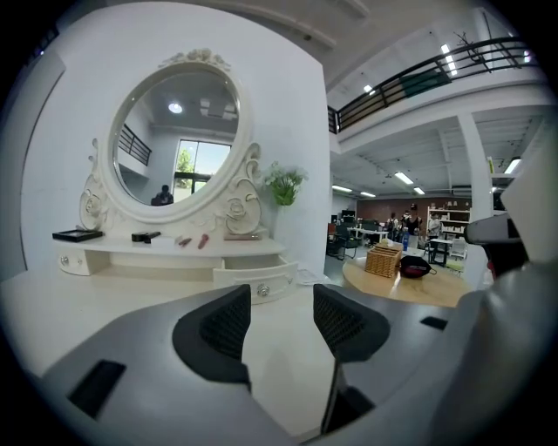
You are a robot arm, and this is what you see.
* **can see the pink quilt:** 0
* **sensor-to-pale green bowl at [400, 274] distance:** Pale green bowl not found
